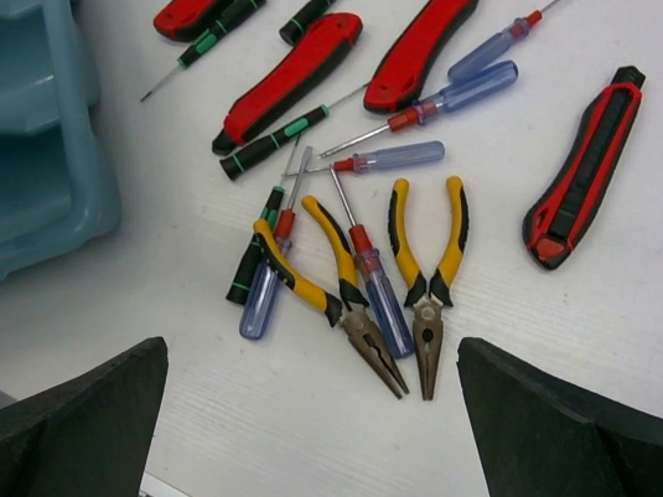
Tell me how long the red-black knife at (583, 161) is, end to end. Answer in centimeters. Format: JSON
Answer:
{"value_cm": 15.8}
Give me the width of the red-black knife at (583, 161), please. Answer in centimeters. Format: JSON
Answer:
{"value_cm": 3.3}
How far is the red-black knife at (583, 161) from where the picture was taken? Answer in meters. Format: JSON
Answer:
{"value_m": 0.336}
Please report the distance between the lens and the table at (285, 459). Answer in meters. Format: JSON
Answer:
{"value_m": 0.355}
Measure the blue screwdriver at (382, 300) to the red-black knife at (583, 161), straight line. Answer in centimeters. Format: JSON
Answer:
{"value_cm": 17.0}
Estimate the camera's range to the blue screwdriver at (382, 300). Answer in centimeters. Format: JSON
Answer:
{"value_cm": 35.0}
